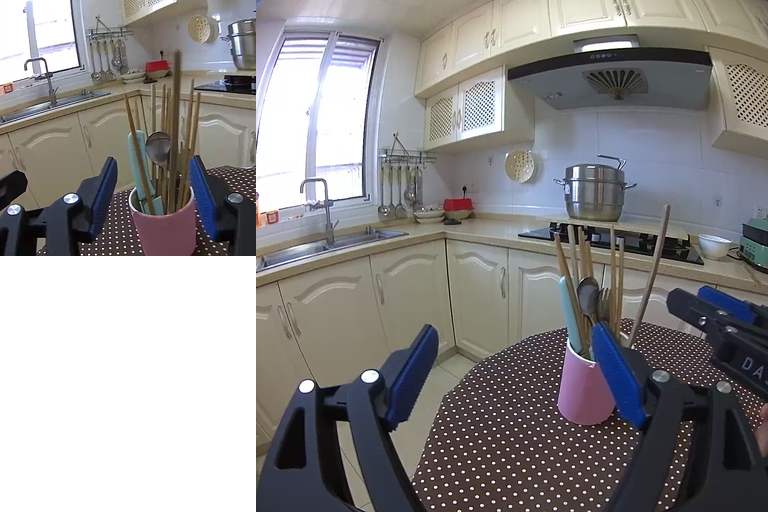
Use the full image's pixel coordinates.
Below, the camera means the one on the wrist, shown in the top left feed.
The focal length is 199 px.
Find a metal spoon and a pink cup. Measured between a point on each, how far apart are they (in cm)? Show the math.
Metal spoon: at (159, 147), depth: about 25.7 cm
Pink cup: at (167, 229), depth: about 19.4 cm
Gap across the image: about 8.6 cm
Depth gap = 25.7 - 19.4 = 6.3 cm
Straight-line distance = sqrt(gap across the image^2 + depth gap^2) = sqrt(8.6^2 + 6.3^2) = 10.7 cm
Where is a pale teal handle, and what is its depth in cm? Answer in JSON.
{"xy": [134, 160], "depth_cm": 25.2}
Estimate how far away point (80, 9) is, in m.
1.508
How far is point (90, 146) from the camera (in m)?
1.135
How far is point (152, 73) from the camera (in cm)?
172.1
